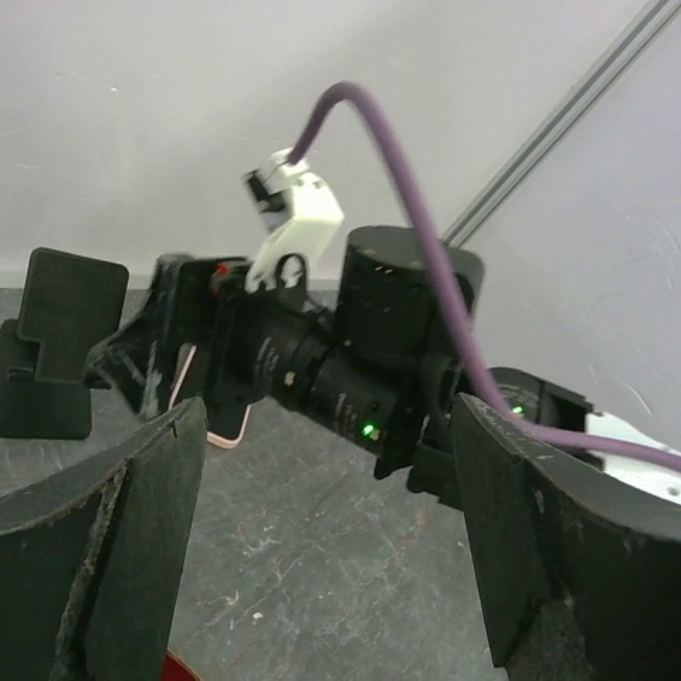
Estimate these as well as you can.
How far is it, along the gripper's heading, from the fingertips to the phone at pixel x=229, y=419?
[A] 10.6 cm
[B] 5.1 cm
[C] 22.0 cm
A
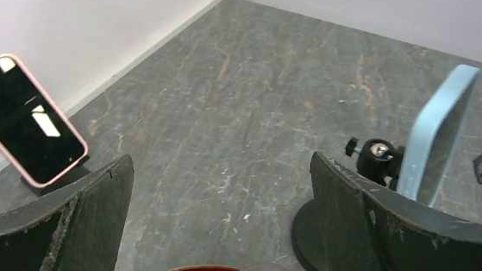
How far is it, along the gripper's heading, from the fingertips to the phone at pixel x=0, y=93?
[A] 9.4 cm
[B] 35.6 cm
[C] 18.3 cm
C
